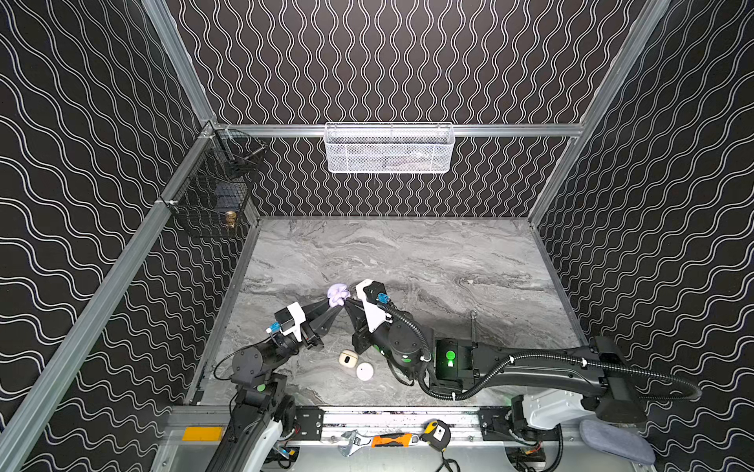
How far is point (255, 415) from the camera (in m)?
0.55
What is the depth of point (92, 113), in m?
0.55
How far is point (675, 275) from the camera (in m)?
0.64
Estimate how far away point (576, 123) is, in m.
0.94
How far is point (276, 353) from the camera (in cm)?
59.1
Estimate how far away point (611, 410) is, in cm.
41.8
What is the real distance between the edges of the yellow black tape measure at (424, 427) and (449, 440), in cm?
6.7
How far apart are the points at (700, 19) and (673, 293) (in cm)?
57.7
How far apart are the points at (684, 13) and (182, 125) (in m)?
1.25
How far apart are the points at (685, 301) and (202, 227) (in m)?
1.25
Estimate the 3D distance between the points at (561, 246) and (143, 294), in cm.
129.2
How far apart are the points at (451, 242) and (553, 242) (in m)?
0.39
